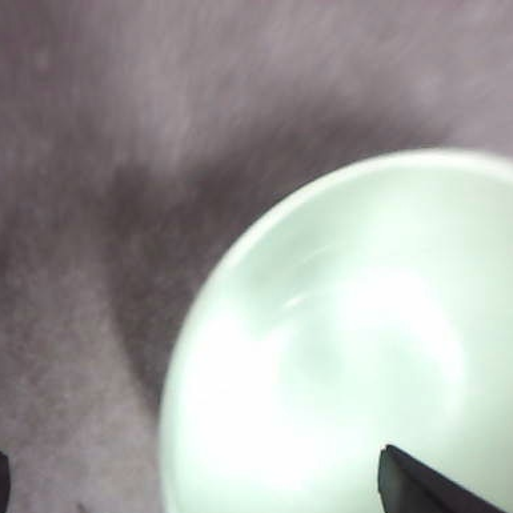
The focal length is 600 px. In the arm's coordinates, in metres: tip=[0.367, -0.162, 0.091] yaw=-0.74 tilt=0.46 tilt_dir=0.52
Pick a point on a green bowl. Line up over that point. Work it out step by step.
Green bowl: at (419, 305)
Spot straight below the gripper: (191, 456)
Error right in the image ~ 0.074 m
Error up in the image ~ 0.039 m
Image right, in the arm's axes = (cos(yaw), sin(yaw)) = (cos(-0.74), sin(-0.74)) = (0.738, -0.674)
Image up, in the arm's axes = (-sin(yaw), cos(yaw)) = (0.674, 0.738)
Move = error right * image right + error up * image up = 0.074 * (0.738, -0.674) + 0.039 * (0.674, 0.738) = (0.081, -0.021) m
Goal = tip + move = (0.367, -0.162) + (0.081, -0.021) = (0.448, -0.183) m
Distance to move = sqrt(0.081**2 + (-0.021)**2) = 0.084 m
Lined up before moving (within 0.02 m)? 0.084 >= 0.02, so no
